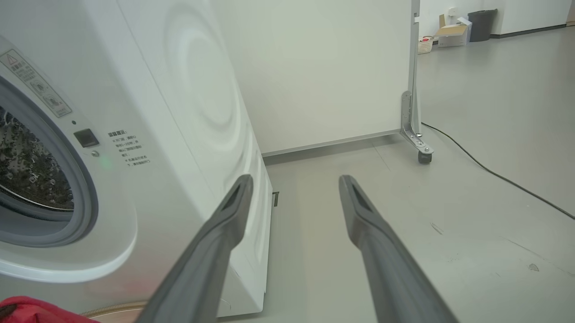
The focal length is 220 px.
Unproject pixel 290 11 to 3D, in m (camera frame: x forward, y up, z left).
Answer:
(0.682, 0.529, -0.012)

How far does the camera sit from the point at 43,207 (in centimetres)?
41.1

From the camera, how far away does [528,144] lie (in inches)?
28.70

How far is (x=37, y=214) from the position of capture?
0.39 metres

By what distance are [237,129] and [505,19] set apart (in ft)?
14.66

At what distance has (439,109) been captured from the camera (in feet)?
3.75

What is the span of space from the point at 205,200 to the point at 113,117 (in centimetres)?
14.7

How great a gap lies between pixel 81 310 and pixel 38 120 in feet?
1.41

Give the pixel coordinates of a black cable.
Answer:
(495,174)

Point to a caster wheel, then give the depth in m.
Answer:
(422, 157), 0.765 m

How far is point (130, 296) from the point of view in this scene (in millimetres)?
415

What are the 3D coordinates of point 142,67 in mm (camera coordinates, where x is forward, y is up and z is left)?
(235, 122, 157)

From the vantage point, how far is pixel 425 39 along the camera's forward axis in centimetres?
302.8

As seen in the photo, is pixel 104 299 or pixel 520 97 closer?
pixel 104 299

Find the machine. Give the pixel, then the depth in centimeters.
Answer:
[188, 112], 31.7 centimeters

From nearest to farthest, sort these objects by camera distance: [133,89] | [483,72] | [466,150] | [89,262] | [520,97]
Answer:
[133,89] → [89,262] → [466,150] → [520,97] → [483,72]

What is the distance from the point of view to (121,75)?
0.21 meters

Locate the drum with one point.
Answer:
(27, 175)

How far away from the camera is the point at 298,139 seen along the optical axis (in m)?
0.92

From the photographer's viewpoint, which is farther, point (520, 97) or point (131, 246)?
point (520, 97)

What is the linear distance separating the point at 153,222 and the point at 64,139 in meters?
0.14
